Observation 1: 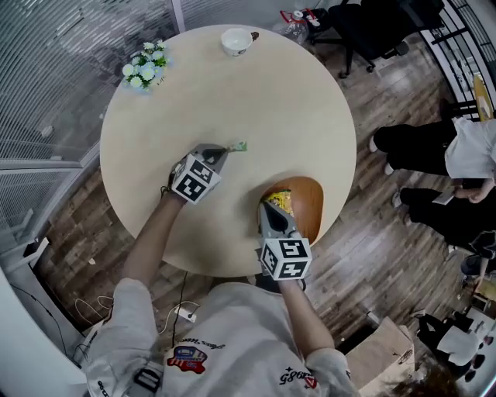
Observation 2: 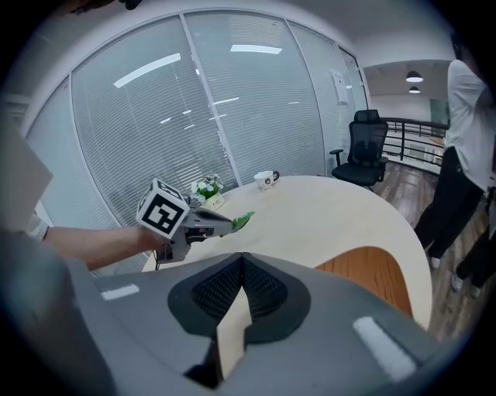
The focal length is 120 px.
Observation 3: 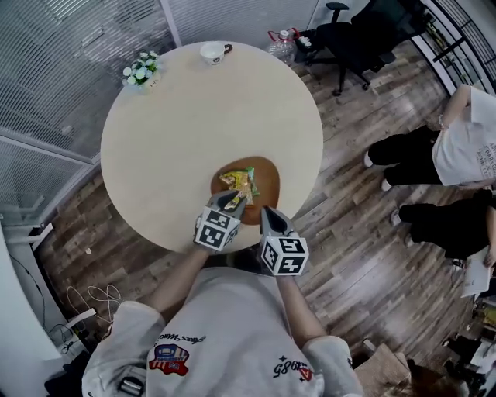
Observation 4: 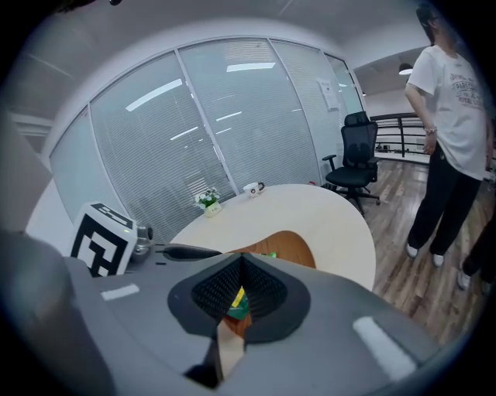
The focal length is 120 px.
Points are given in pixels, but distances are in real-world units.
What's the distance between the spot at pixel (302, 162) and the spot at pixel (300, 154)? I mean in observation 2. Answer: 86 mm
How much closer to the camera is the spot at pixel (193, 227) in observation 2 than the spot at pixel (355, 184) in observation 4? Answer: 726 mm
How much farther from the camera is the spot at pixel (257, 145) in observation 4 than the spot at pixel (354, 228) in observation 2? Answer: 789 mm
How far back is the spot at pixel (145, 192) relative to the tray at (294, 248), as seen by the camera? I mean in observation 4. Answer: 619 mm
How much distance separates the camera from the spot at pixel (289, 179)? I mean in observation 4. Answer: 1229 mm
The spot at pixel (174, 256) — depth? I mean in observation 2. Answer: 194 mm
